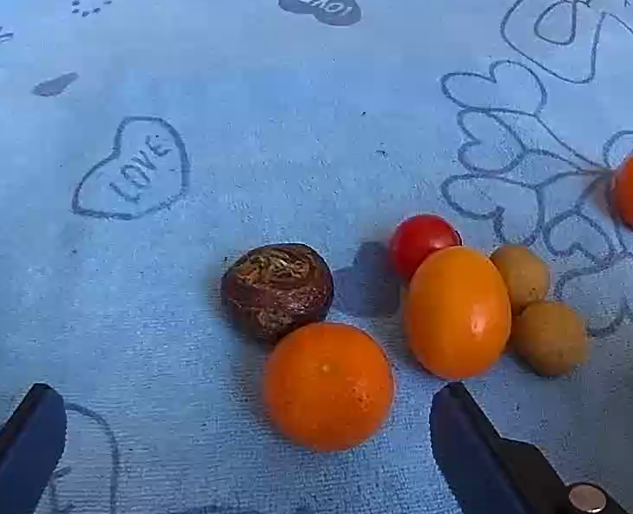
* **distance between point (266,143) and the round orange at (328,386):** 15.6cm
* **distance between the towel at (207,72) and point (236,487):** 25.3cm
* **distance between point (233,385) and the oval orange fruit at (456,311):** 7.8cm
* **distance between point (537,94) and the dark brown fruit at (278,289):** 22.9cm
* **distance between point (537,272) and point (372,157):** 10.6cm
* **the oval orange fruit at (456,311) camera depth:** 16.5cm
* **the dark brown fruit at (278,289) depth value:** 17.9cm
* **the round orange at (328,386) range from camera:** 14.6cm
